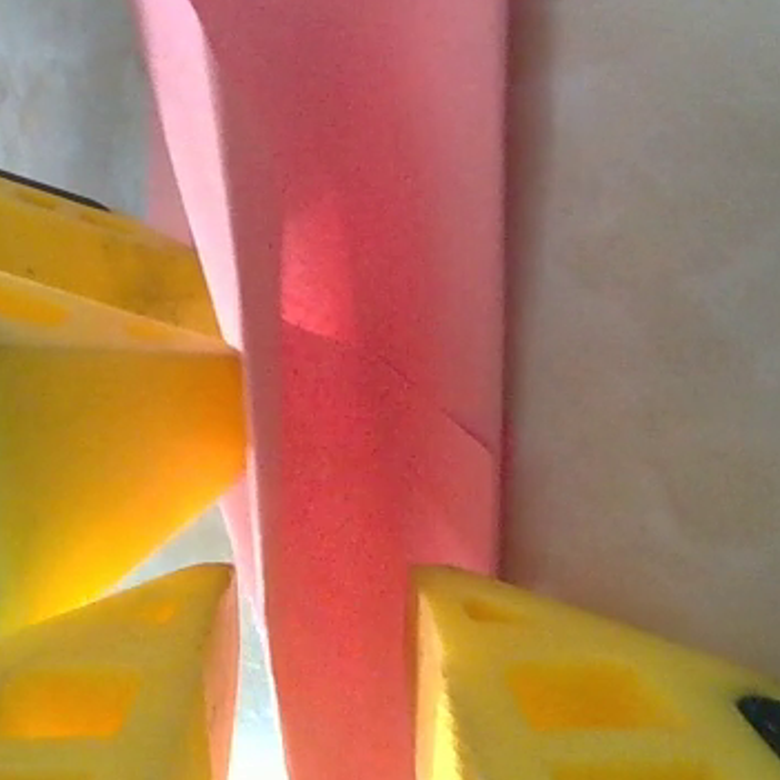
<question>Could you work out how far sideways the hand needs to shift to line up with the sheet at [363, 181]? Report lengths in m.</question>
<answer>right by 0.005 m</answer>
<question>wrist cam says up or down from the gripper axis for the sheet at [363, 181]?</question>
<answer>up</answer>
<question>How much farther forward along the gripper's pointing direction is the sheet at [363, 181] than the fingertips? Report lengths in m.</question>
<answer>0.036 m</answer>
